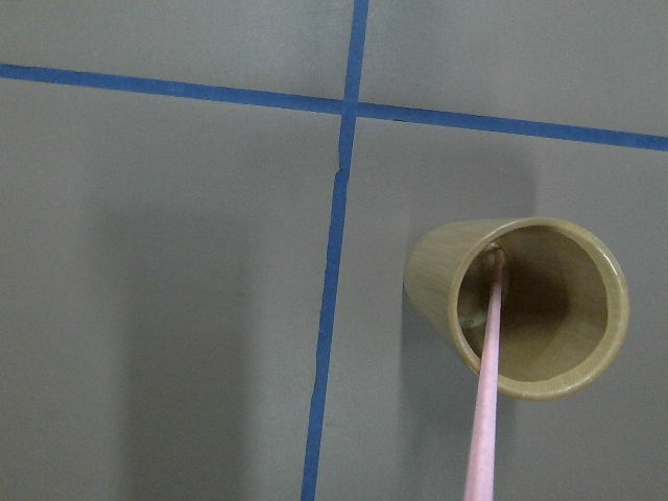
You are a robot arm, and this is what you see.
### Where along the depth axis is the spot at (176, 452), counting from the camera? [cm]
Approximately 34.3 centimeters.

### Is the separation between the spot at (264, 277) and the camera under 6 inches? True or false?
false

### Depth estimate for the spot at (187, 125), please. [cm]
I'd estimate 33.3 centimeters.

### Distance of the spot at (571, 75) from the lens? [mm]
Depth: 339 millimeters.

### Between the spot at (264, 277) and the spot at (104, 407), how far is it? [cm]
About 14.6 centimeters.

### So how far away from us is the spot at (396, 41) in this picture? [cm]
I'd say 33.4 centimeters.

